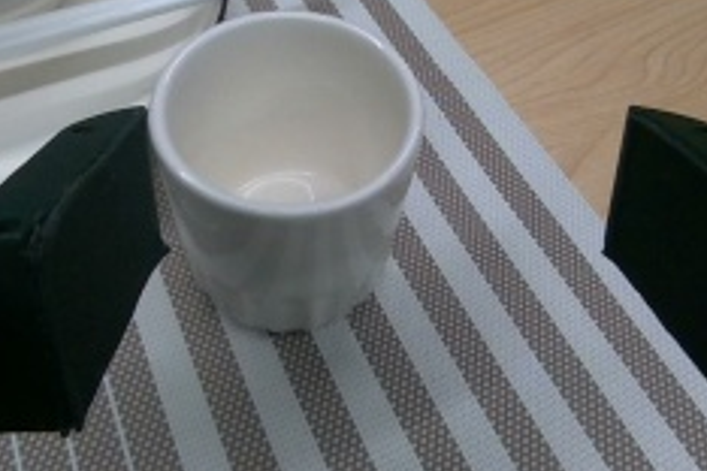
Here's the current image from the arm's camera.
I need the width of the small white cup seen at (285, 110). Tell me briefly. Probably around 2.3 inches.
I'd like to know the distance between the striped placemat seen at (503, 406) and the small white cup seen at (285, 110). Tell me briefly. Roughly 4.2 inches.
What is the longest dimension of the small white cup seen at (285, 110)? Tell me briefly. around 3.5 inches
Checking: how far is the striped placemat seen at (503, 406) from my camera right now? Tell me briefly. The camera is 7.2 inches from the striped placemat seen at (503, 406).
